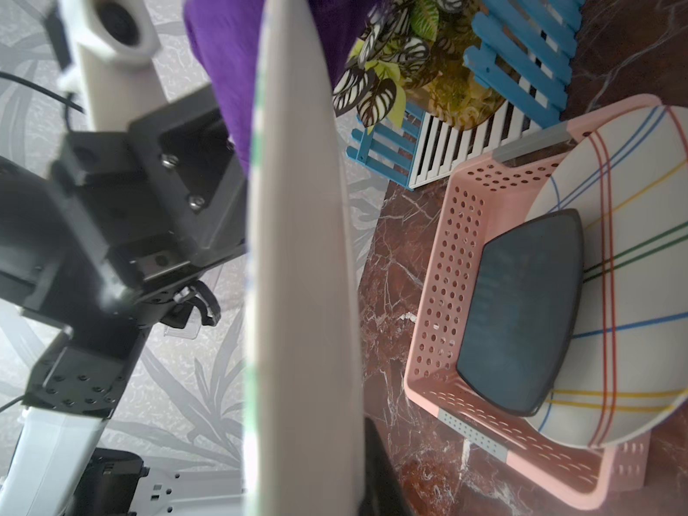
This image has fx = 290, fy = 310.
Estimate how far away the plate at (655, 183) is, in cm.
18.7
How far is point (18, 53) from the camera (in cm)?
51.6
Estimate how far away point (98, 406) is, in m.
0.211
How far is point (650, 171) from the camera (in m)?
0.206
